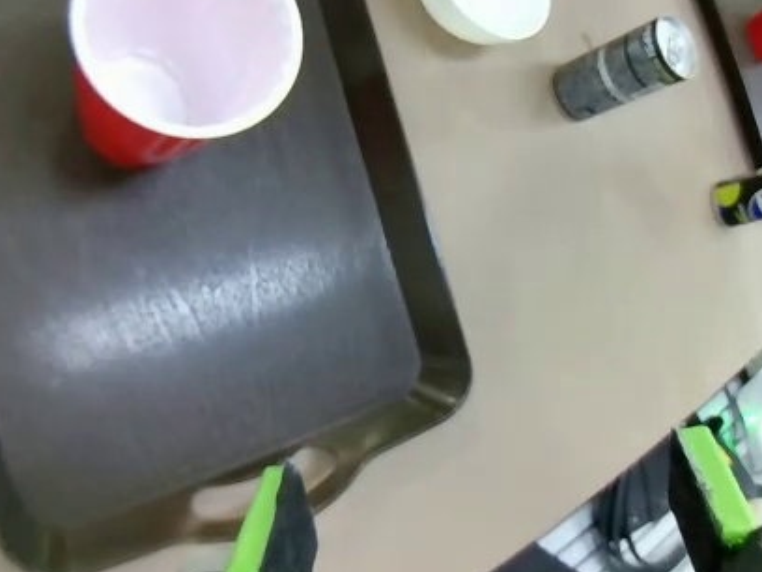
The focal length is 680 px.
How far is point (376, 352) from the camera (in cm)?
43.2
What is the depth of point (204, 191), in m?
0.366
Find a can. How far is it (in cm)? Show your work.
Pixel: (652, 57)
Opposite edges: (613, 41), (638, 95)
Size in pixels = sqrt((638 - 613)^2 + (95 - 41)^2) = 60 px
Real size ≈ 4.7 cm
Distance from the camera = focal length * real size / size in pixels = 680 * 4.7 / 60 = 53.3 cm
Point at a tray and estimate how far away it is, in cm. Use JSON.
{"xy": [159, 331], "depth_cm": 33.6}
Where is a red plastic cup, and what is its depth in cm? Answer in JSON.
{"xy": [183, 14], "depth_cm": 30.5}
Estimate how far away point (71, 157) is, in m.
0.319
